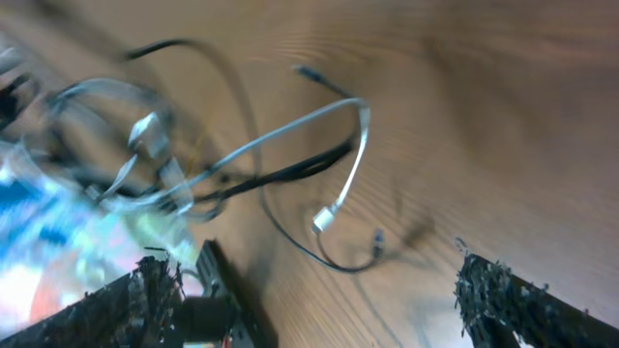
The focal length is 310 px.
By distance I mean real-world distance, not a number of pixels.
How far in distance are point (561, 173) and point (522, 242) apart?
5.3cm

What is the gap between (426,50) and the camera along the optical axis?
33.1 centimetres

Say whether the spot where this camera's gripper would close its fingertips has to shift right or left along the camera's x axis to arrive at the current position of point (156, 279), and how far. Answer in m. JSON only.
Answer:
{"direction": "left", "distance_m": 0.041}

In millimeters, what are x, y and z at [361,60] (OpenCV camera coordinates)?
(73, -149, 417)

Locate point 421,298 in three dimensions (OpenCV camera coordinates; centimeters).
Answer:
(9.6, 10.6, 26.3)

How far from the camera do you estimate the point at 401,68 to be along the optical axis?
352mm

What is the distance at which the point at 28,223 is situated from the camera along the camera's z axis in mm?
795

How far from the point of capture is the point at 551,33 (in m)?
0.237

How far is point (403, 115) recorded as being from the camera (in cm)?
33.2

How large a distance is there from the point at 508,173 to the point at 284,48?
500 mm

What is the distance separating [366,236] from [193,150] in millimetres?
728

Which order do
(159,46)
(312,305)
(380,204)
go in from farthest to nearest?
(159,46) > (312,305) > (380,204)

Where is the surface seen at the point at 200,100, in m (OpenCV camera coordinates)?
(-0.301, -0.205, 0.891)

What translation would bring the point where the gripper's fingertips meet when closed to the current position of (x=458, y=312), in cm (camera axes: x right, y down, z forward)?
(11.6, 7.2, 14.1)

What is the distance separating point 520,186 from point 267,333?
13.75 inches

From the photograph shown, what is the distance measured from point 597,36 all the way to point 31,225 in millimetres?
1104

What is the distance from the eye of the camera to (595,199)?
0.192 meters

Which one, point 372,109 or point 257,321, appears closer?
point 372,109

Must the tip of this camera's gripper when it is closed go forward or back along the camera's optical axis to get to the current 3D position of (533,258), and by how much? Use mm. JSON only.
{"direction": "forward", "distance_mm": 113}

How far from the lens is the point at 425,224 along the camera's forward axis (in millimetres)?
278

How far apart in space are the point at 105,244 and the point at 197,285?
0.472 m

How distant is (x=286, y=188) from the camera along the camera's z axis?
47.6 centimetres

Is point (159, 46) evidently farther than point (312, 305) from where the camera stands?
Yes

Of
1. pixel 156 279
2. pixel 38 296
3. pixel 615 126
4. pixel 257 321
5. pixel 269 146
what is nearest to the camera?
pixel 156 279

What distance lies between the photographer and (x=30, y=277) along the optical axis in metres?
0.833

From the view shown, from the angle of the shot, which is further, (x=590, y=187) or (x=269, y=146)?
(x=269, y=146)

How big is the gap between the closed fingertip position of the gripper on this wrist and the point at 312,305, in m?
0.295
